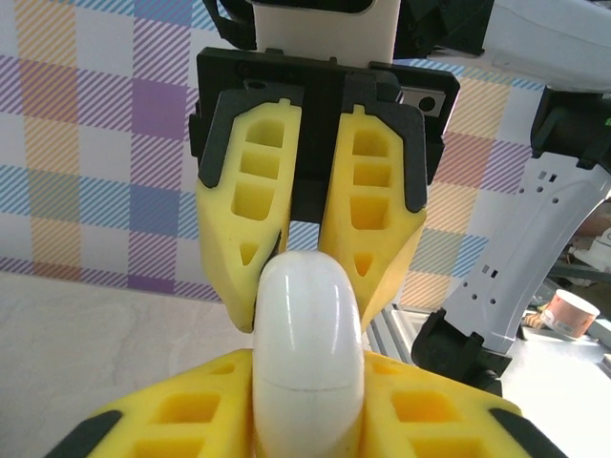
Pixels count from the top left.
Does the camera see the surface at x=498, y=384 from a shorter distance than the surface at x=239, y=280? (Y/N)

N.

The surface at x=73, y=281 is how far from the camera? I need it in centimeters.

71.1 cm.

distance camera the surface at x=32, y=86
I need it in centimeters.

60.1 cm.

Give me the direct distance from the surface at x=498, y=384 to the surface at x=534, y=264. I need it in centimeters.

12.2 cm.

